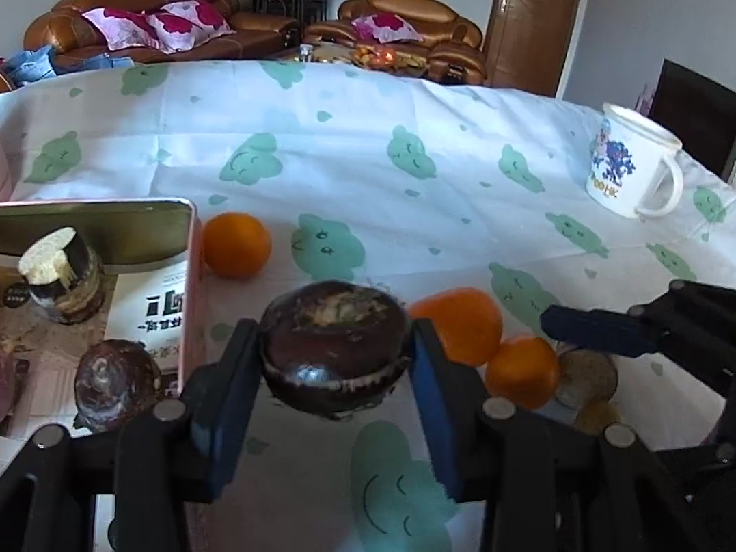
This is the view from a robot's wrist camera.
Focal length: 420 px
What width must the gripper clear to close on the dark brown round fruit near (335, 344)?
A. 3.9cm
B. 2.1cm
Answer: A
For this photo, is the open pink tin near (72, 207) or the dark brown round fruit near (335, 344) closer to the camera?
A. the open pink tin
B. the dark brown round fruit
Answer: B
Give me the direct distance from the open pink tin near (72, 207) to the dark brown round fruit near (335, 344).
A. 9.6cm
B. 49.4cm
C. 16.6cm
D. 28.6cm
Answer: C
